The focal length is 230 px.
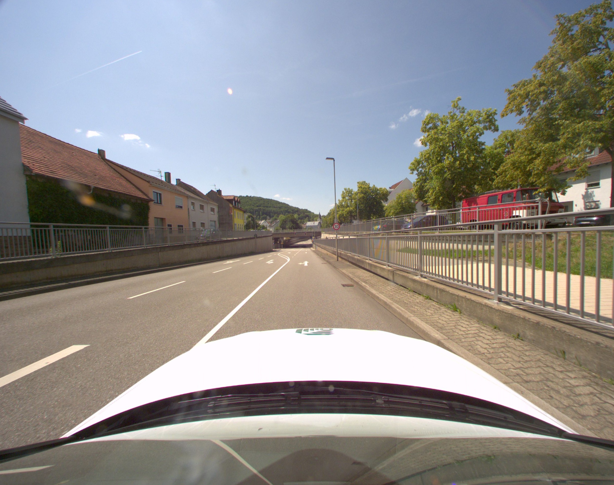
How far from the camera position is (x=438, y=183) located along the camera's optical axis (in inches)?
649

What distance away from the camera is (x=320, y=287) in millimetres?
8005

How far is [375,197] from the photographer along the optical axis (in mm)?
32854

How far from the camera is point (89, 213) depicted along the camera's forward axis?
1708 centimetres

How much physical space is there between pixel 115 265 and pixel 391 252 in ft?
43.8

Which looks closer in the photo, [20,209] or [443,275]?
[443,275]

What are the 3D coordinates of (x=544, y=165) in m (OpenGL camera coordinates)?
(8.70, 2.80, -8.57)

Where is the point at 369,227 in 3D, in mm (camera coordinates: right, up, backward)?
(6010, 1387, -23850)

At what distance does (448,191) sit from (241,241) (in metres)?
27.2

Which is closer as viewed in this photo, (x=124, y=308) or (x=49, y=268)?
(x=124, y=308)

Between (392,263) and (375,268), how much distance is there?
1352 millimetres

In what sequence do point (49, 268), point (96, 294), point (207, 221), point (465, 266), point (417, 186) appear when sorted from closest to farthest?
1. point (465, 266)
2. point (96, 294)
3. point (49, 268)
4. point (417, 186)
5. point (207, 221)

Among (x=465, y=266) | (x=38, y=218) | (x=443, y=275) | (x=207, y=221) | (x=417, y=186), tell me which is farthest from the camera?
(x=207, y=221)

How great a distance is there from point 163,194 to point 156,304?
26286 mm

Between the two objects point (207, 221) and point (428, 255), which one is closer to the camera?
point (428, 255)

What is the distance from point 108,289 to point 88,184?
1417cm

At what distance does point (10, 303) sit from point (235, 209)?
54877 mm

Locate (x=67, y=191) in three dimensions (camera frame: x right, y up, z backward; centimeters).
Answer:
(-1650, 332, -1553)

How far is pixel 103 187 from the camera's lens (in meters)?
18.5

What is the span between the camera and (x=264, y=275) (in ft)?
38.0

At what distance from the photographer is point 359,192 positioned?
2953 centimetres

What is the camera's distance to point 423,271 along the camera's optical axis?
19.6 ft

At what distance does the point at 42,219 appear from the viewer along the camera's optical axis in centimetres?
1408
